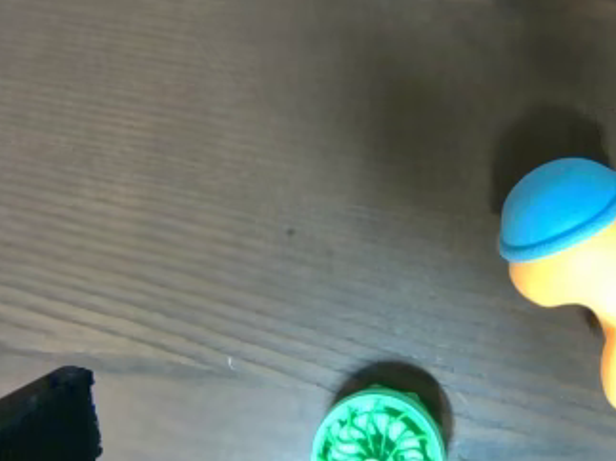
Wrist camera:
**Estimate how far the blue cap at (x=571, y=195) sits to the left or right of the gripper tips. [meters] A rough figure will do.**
right: 0.07

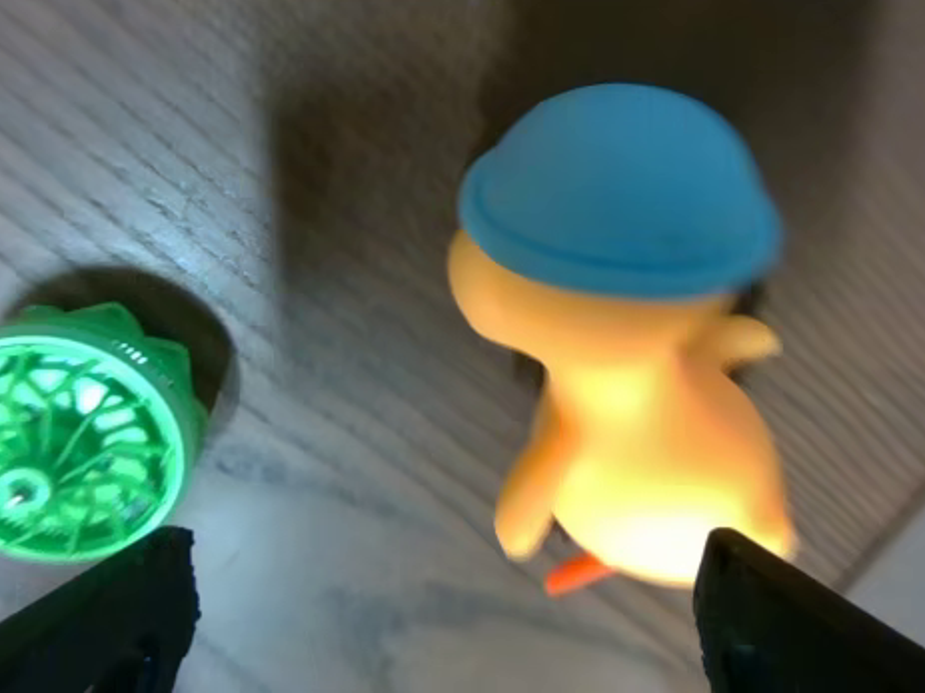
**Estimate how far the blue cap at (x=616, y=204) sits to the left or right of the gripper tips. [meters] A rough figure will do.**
right: 0.03

